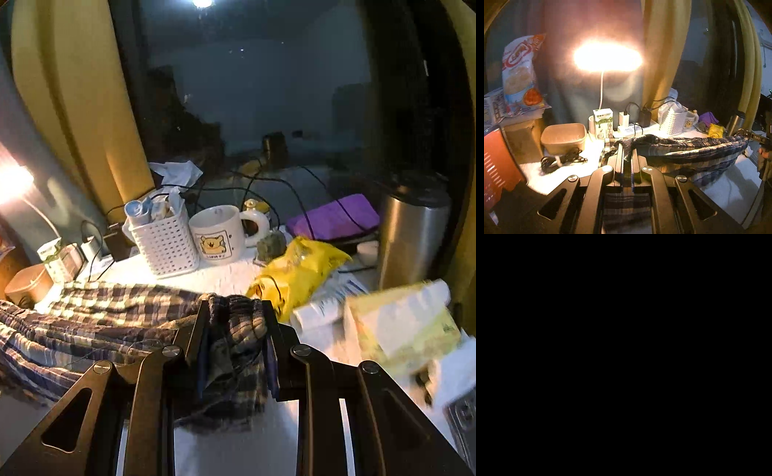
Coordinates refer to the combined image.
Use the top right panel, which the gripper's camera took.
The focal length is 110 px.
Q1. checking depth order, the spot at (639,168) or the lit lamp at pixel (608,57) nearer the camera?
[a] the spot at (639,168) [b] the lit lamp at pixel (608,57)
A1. a

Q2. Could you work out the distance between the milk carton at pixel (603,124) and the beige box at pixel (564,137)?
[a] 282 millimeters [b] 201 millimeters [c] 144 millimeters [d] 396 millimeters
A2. c

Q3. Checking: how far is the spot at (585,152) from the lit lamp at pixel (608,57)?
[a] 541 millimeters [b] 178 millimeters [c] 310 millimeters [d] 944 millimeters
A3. c

